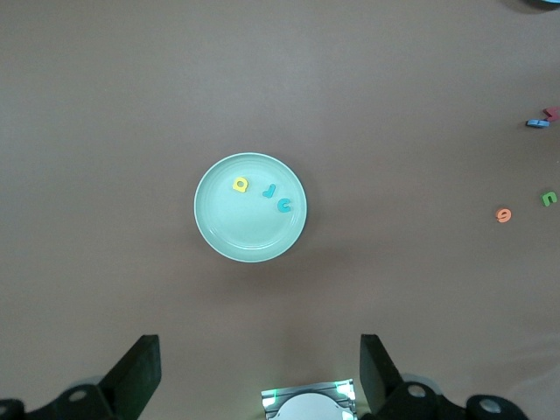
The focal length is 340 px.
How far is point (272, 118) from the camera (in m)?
0.588
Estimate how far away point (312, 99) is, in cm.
58.3
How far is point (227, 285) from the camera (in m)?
0.655
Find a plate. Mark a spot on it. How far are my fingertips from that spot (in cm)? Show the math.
Where the fingertips would meet: at (261, 342), depth ≈ 16.4 cm
Plate: at (249, 197), depth ≈ 61.3 cm
Forward = object depth - fingertip depth = 61.3 - 16.4 = 44.9 cm
Right of the fingertips ≈ -4.9 cm
Down from the fingertips ≈ -9.2 cm
Distance = sqrt(forward^2 + right^2 + down^2) = sqrt(44.9^2 + (-4.9)^2 + (-9.2)^2) = 46.1 cm
